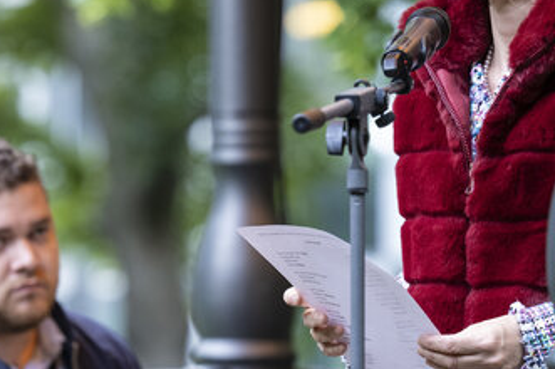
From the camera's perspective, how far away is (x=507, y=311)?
17.5 ft

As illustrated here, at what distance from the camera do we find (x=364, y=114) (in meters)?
5.37

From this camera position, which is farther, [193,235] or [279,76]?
[193,235]

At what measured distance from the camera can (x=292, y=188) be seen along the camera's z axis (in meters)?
31.0

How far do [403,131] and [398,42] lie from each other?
1.05 feet

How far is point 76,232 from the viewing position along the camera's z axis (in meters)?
37.7

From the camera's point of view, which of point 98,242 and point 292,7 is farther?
point 98,242

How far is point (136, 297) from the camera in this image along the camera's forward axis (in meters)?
28.0

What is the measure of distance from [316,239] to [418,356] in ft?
0.76

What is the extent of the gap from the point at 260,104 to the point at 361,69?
567cm

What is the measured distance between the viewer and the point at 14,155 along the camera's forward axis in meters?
8.23

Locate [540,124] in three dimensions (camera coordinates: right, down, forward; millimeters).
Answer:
(356, -80, 5370)

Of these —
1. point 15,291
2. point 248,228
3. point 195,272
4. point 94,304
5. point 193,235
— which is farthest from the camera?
point 94,304

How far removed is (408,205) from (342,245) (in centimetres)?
42

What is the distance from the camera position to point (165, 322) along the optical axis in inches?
1103

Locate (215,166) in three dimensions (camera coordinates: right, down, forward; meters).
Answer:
(-0.17, -0.05, 11.20)

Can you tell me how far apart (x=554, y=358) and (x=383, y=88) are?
840 mm

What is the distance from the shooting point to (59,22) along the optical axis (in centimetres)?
3106

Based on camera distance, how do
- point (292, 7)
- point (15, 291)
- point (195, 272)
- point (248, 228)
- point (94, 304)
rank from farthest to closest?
point (94, 304), point (292, 7), point (195, 272), point (15, 291), point (248, 228)

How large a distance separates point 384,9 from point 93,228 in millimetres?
21758

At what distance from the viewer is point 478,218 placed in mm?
5390

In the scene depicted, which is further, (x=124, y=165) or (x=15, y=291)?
(x=124, y=165)

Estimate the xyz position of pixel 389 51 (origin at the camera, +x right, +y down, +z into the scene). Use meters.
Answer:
(0.15, -0.18, 5.38)
